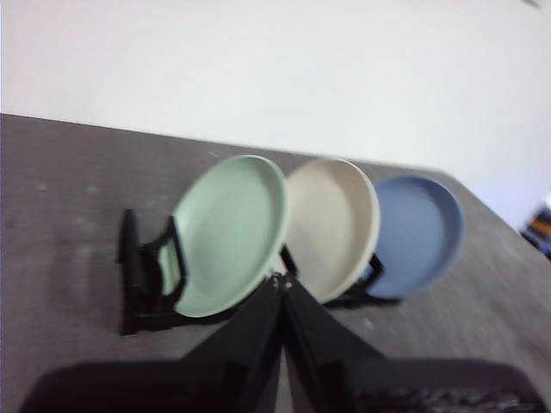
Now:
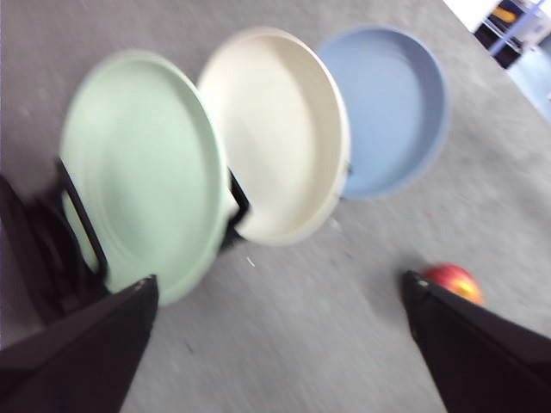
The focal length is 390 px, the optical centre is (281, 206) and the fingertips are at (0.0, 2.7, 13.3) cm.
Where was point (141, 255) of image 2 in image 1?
[204, 290]
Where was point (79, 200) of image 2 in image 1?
[180, 239]
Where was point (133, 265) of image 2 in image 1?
[196, 298]
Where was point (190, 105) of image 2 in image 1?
[271, 187]
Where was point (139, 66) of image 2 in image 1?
[242, 163]
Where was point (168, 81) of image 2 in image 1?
[260, 171]
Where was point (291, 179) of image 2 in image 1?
[331, 260]
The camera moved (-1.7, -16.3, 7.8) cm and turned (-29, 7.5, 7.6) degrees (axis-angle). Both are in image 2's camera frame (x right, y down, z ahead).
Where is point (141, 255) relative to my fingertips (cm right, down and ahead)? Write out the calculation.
Match in image 1: (204, 290)
Lens distortion: small
Corrected for the turn = (204, 290) rotated by (29, -7.5, -7.6) degrees = (146, 102)
Parallax in y = 102 - 255 = -153 px
Pixels from centre = 102 - 206 = -104 px
Depth = (focal length * move down - pixels from centre * move ahead) / parallax = (390 * (-16.3) - (-104) * 7.8) / (-153) = (-6357 - (-811.2)) / (-153) = -5545.8 / (-153) = 36.2 cm
Right of the camera = (x - centre x) * depth / focal length = (141 - 281) * 36.2 / 390 = -13.0 cm
Down from the camera = (y - centre y) * depth / focal length = (255 - 206) * 36.2 / 390 = 4.5 cm
Offset = (right, down, depth) - fingertips = (-13.0, 4.5, 36.2) - (0.0, 2.7, 13.3) = (-13.0, 1.8, 22.9) cm
Between the fingers? no
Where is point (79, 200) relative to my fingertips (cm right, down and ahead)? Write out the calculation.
Match in image 1: (180, 239)
Lens distortion: small
Corrected for the turn = (180, 239) rotated by (29, -7.5, -7.6) degrees = (103, 48)
Parallax in y = 48 - 200 = -152 px
Pixels from centre = 48 - 206 = -158 px
Depth = (focal length * move down - pixels from centre * move ahead) / parallax = (390 * (-16.3) - (-158) * 7.8) / (-152) = (-6357 - (-1232.4)) / (-152) = -5124.6 / (-152) = 33.7 cm
Right of the camera = (x - centre x) * depth / focal length = (79 - 281) * 33.7 / 390 = -17.5 cm
Down from the camera = (y - centre y) * depth / focal length = (200 - 206) * 33.7 / 390 = -0.5 cm
Offset = (right, down, depth) - fingertips = (-17.5, -0.5, 33.7) - (0.0, 2.7, 13.3) = (-17.5, -3.2, 20.4) cm
Between the fingers? no
